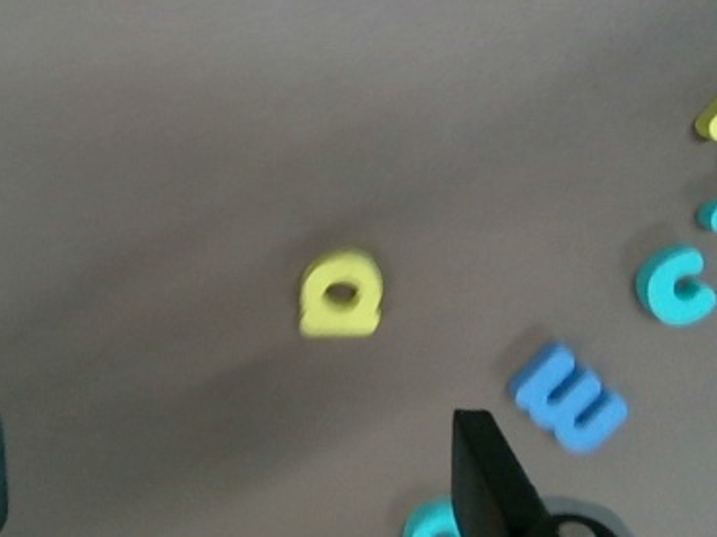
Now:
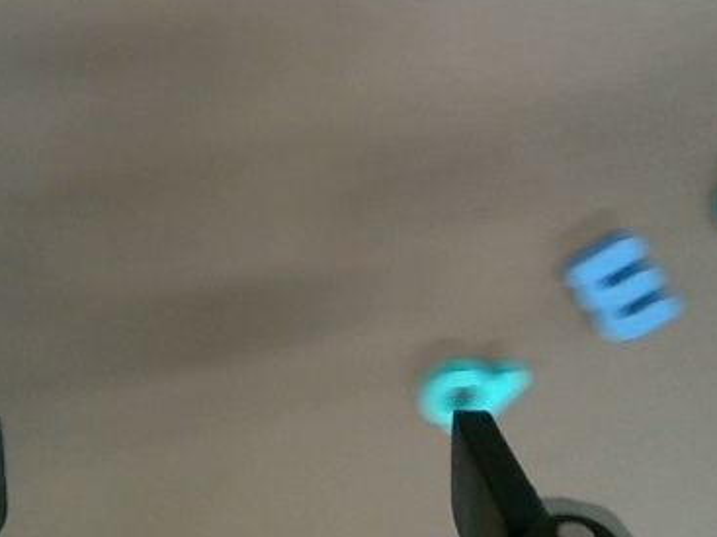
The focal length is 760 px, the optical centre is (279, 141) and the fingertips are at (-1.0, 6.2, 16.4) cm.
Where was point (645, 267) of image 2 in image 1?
[587, 372]
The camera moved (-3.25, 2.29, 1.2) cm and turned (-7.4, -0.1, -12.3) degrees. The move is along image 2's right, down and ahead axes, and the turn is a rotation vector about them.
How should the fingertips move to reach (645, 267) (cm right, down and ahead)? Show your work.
Same point in image 1: (587, 372)
Lens distortion: small
Corrected for the turn = (587, 372) rotated by (7.4, 0.1, 12.3) degrees = (534, 327)
Shift in x = 534 − 645 = -111 px
Pixels from centre = 534 − 279 = 255 px
Depth = (focal length × move right − pixels from centre × move ahead) ÷ shift = (760 × (-3.25) − 255 × 1.2) ÷ (-111) = (-2470 − 306) ÷ (-111) = -2776 ÷ (-111) = 25.0 cm
Right of the camera = (x − centre x) × depth ÷ focal length = (645 − 279) × 25.0 ÷ 760 = 12.0 cm
Down from the camera = (y − centre y) × depth ÷ focal length = (267 − 141) × 25.0 ÷ 760 = 4.1 cm
From the fingertips = (right, down, depth) − fingertips = (12.0, 4.1, 25.0) − (-1.0, 6.2, 16.4) = (13.0, -2.1, 8.6) cm
Would the fingertips close on that exact spot? no
